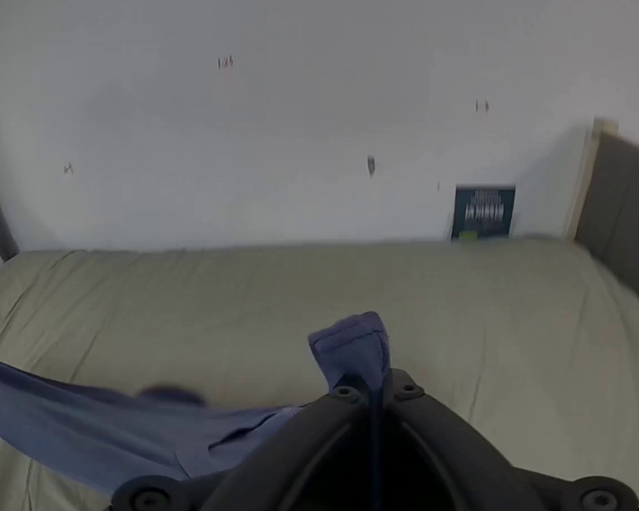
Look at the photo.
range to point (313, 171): 776 mm
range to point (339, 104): 682 mm
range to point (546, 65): 543 mm
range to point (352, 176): 772 mm
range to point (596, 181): 564 mm
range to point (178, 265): 780 mm
